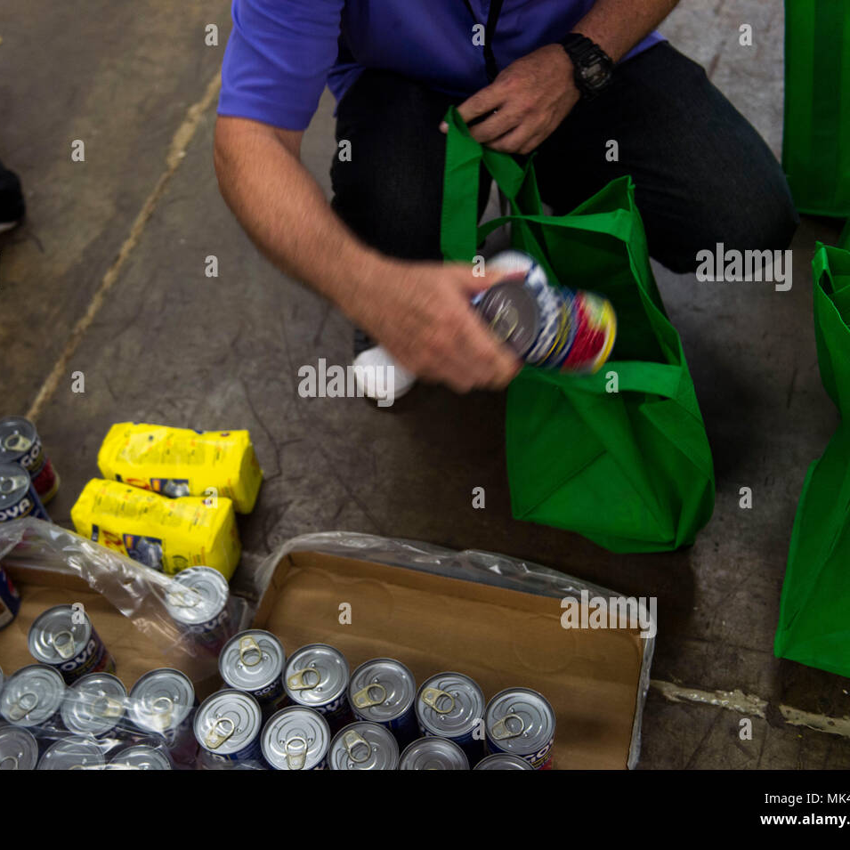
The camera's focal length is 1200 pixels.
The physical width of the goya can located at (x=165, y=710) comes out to 0.07 meters.
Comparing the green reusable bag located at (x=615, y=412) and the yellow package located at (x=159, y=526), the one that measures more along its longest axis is the green reusable bag.
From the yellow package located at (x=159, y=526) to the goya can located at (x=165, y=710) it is 0.24 meters.
